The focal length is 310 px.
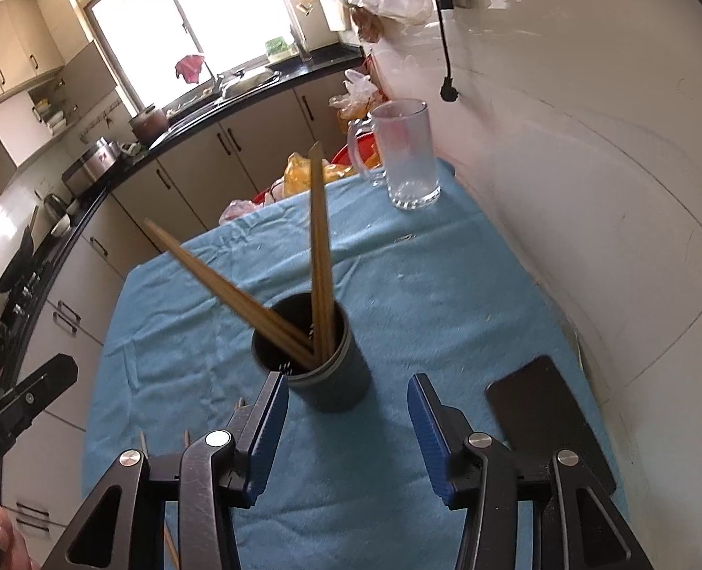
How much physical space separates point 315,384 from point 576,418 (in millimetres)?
235

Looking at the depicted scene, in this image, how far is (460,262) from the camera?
0.359 metres

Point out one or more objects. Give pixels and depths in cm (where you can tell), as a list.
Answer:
- dark phone (541,414): 21.9 cm
- glass mug (403,153)
- dark utensil holder (324,354)

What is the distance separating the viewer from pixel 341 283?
1.261 ft

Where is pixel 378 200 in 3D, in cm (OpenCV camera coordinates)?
(4.4, -13.5, 47.8)

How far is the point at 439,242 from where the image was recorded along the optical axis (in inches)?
15.24

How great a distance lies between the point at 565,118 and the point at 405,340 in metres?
0.341

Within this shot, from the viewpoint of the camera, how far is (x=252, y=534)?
21.5 cm

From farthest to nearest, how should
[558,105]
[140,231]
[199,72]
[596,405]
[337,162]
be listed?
[140,231] → [199,72] → [337,162] → [558,105] → [596,405]

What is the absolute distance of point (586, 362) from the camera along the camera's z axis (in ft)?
1.239

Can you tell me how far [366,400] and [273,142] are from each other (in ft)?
4.374

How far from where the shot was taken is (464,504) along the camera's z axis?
63 mm

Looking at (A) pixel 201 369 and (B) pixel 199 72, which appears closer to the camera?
(A) pixel 201 369

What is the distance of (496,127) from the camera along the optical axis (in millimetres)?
445

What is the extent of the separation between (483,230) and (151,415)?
0.517 m

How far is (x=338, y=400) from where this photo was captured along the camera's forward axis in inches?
10.21

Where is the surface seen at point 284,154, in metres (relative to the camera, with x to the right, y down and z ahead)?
(-0.317, -0.626, 1.358)

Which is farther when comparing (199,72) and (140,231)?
(140,231)
